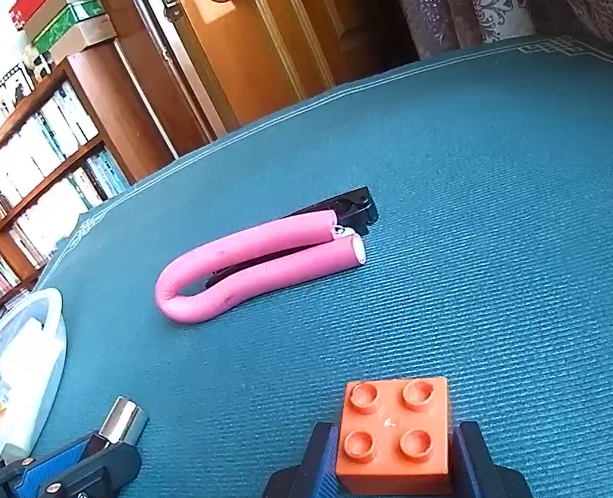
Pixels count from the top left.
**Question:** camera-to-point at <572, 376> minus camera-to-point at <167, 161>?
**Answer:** Looks like -118.1 cm.

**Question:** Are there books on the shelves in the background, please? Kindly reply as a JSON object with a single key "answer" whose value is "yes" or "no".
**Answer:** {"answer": "yes"}

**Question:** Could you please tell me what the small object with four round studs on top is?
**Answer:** It is an orange toy building brick.

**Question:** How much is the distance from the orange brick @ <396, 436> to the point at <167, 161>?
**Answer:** It comes to 132.2 cm.

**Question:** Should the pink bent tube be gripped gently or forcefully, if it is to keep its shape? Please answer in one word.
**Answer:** Gently

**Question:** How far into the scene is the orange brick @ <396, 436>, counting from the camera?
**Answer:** Close to 10.4 cm.

